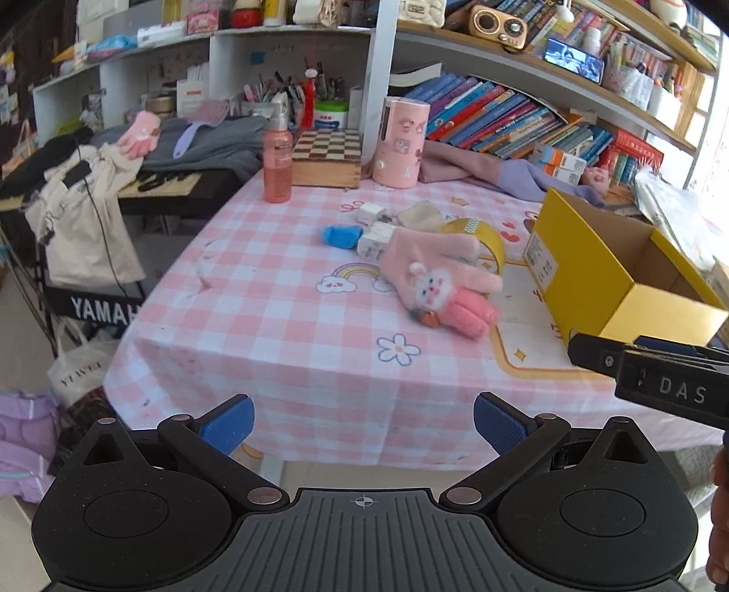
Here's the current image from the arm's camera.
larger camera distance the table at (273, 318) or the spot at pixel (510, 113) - the spot at pixel (510, 113)
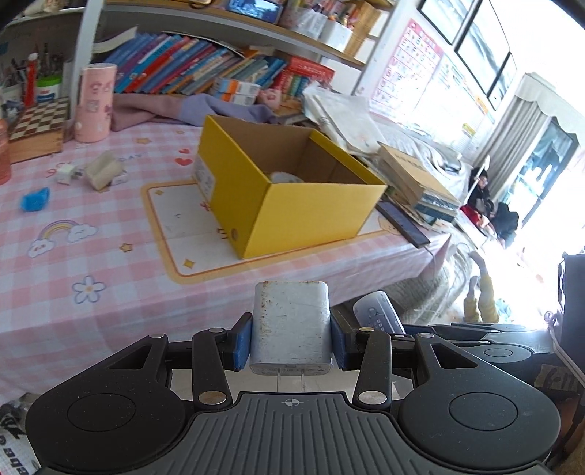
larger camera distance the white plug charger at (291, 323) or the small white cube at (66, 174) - the small white cube
